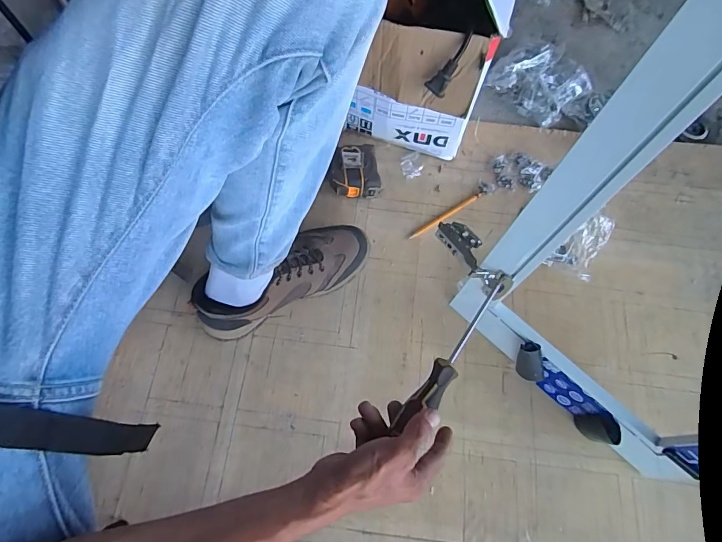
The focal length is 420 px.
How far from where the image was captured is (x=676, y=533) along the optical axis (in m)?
0.524

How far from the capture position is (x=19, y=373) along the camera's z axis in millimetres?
263

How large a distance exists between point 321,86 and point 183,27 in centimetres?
9.2

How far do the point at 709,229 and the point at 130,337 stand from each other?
2.949 feet

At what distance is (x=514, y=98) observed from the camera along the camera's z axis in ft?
2.484

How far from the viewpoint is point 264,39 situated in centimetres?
24.5

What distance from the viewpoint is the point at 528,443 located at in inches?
21.84

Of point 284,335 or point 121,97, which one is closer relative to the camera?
point 121,97

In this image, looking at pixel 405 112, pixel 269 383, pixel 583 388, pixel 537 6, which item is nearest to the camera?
pixel 583 388

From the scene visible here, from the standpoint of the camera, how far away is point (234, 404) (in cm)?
56.1

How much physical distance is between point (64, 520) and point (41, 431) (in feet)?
0.209

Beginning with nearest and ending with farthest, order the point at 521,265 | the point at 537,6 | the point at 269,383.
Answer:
the point at 521,265 → the point at 269,383 → the point at 537,6

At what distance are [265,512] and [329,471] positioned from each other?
57mm

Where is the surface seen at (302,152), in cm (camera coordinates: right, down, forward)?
(-4.8, -9.6, 34.3)

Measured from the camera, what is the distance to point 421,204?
0.683m

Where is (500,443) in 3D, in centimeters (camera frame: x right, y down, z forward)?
(18.4, 22.7, 55.6)

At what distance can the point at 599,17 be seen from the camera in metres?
0.848

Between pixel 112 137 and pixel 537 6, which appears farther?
pixel 537 6

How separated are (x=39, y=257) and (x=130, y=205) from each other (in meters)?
0.061

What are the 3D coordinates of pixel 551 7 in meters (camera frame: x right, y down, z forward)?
(0.389, -0.538, 0.861)

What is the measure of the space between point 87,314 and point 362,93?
1.583ft

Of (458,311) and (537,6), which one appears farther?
(537,6)

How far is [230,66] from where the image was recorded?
0.252 m
